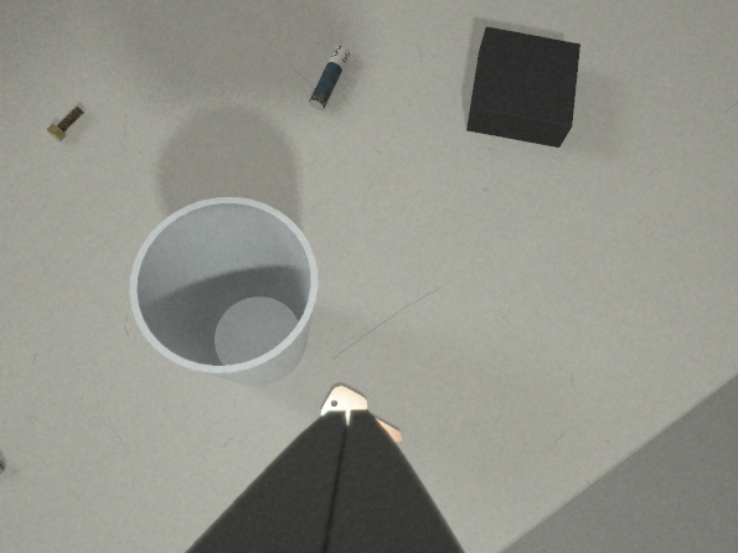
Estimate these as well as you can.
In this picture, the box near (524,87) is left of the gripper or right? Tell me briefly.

Right, as far as I can tell.

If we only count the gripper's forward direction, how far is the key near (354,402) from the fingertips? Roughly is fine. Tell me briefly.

Around 0.20 metres to go.

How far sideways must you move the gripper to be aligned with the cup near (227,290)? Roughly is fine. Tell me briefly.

From here, 0.08 metres to the left.

